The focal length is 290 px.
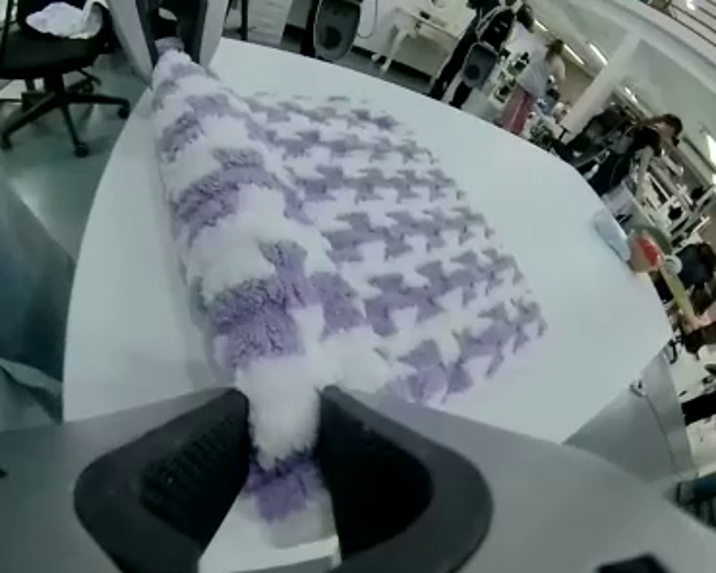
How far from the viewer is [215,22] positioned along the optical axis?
17.2 cm

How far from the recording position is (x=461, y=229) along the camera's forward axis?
1.071 feet

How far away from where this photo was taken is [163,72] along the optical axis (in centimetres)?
15.1

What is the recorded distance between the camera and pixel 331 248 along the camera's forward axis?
0.23 meters

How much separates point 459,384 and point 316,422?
15.5 cm

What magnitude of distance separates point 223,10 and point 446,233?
0.999ft

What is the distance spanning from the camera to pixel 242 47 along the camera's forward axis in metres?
0.37

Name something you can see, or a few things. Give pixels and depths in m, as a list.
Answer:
- towel (341, 217): 0.250 m

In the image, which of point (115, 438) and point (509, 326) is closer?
point (115, 438)

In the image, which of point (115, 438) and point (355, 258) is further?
point (355, 258)

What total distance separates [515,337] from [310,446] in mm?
247

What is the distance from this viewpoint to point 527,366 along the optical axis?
27.5cm

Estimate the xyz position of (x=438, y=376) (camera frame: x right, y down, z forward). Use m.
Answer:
(0.061, 0.067, 0.222)

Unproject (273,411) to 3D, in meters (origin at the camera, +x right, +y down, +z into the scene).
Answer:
(-0.030, 0.048, 0.104)

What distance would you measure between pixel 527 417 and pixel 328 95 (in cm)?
44.2

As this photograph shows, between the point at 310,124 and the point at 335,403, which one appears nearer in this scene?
the point at 335,403

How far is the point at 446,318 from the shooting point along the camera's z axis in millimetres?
251

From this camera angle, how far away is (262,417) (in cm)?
10.3
